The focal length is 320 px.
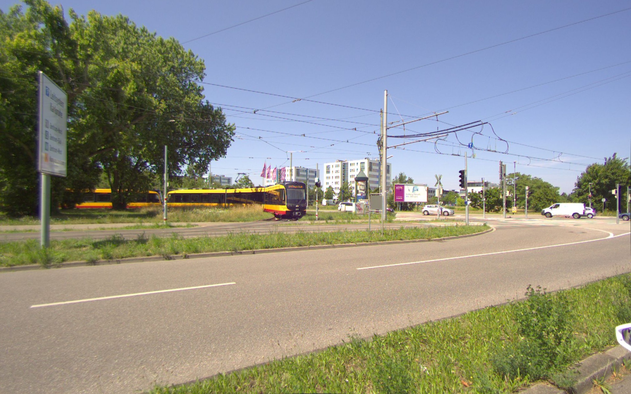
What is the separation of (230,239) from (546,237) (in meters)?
13.2

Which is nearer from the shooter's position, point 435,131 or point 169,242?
point 169,242

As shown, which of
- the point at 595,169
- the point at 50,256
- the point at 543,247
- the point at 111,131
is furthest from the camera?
the point at 595,169

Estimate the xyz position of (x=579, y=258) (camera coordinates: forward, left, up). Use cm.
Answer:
(883, -713, -156)

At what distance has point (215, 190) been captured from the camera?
166 ft

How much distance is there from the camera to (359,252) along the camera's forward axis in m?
9.66

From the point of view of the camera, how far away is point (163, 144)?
1338 inches

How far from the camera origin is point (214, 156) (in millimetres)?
37471

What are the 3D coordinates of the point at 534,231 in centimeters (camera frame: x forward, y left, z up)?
(1695, -1136, -161)

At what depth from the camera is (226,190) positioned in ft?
164

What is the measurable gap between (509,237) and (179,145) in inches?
1279

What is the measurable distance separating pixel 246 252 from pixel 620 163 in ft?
241

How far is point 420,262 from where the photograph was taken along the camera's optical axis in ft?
26.6

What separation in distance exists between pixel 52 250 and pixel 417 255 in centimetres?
969

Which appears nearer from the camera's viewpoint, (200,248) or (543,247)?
(200,248)

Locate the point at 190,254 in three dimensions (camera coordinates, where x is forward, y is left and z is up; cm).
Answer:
(916, 361, -150)

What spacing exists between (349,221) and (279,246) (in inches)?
518

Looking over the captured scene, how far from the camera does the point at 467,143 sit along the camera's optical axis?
76.9ft

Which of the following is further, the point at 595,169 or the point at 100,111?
the point at 595,169

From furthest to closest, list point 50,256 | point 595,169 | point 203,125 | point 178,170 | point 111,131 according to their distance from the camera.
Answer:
1. point 595,169
2. point 178,170
3. point 203,125
4. point 111,131
5. point 50,256

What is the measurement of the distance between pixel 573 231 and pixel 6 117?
32471 millimetres

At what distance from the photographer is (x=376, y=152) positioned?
3373 cm

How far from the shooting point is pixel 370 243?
39.6 ft
